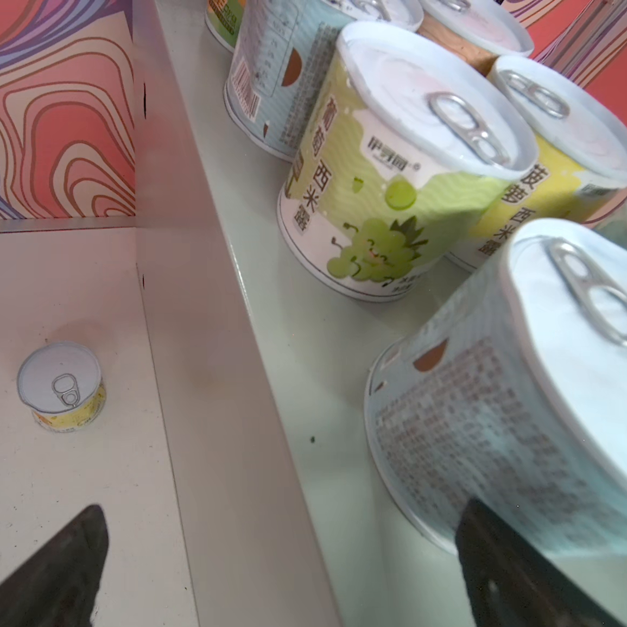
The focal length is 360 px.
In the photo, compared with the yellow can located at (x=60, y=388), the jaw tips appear lower.
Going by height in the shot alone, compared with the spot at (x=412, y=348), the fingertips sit lower.
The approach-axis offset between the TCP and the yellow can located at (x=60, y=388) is 24.0 centimeters.
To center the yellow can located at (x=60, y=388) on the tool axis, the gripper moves 21.8 centimeters to the left and 13.5 centimeters down.
